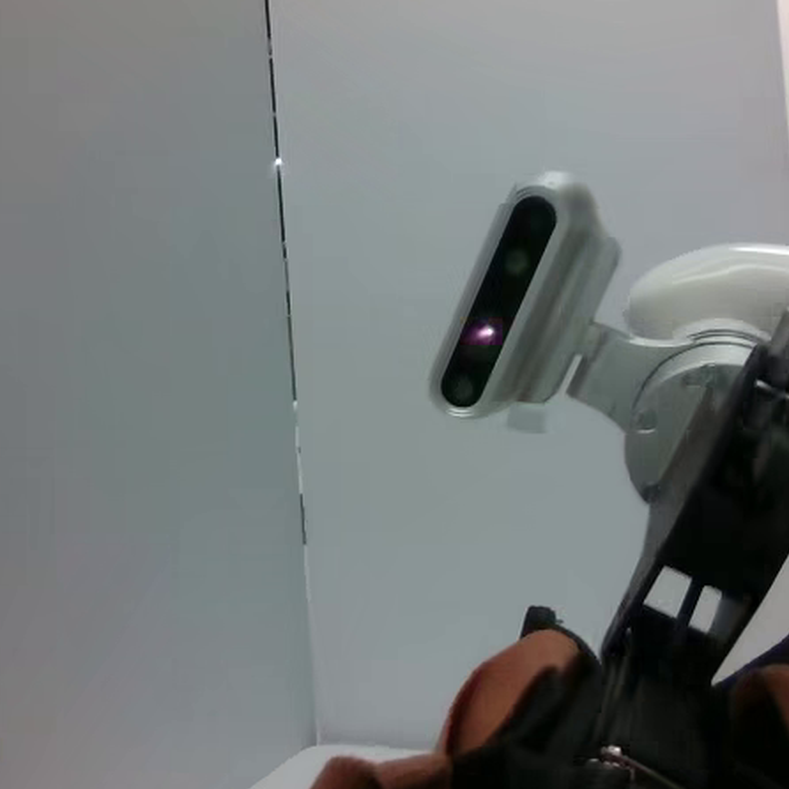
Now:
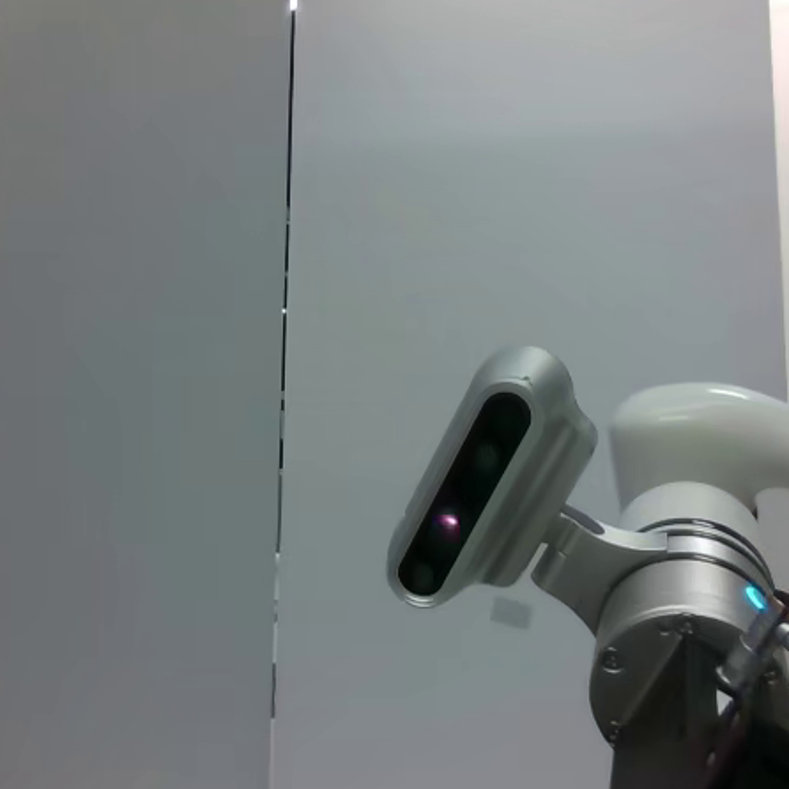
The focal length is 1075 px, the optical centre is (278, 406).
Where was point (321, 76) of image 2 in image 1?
out of view
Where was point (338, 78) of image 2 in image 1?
out of view
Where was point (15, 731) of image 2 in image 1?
[70, 578]
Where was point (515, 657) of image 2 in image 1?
[547, 467]
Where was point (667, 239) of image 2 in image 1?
[674, 25]
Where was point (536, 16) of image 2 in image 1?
out of view
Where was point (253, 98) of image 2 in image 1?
out of view
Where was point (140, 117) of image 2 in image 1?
out of view
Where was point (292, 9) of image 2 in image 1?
out of view
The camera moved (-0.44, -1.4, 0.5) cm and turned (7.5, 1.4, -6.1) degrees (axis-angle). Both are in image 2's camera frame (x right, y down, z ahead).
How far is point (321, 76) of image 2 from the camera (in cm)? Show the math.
In image 1: out of view, so can't triangulate
Depth: about 97.7 cm
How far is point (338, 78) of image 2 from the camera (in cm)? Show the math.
In image 1: out of view, so can't triangulate
Depth: about 97.0 cm
